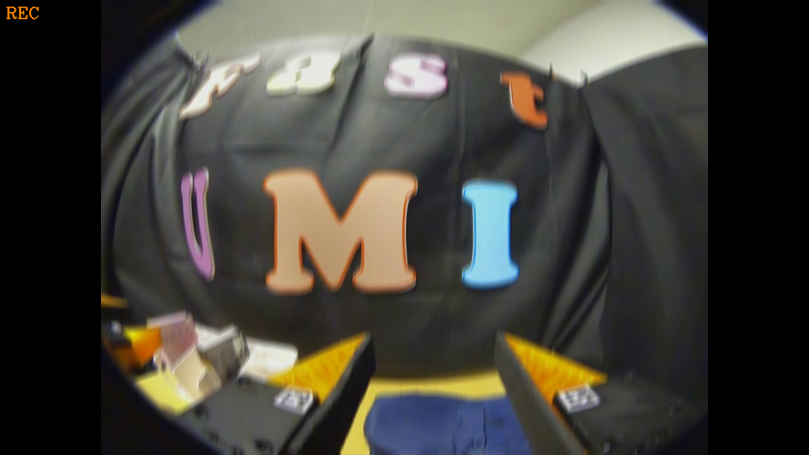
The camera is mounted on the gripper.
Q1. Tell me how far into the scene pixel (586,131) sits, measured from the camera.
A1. Somewhere near 24.6 inches.

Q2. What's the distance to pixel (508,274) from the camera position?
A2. Somewhere near 22.6 inches.

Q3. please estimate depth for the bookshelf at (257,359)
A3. 14.7 inches.

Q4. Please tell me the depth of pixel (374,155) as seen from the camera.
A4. It's about 23.1 inches away.

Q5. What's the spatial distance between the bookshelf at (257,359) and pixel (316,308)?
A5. roughly 8.8 inches

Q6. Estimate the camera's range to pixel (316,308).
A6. Looks like 21.5 inches.

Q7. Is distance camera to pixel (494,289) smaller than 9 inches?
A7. No.

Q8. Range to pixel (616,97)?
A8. It's about 19.1 inches away.

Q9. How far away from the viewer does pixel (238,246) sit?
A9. Roughly 21.2 inches from the viewpoint.

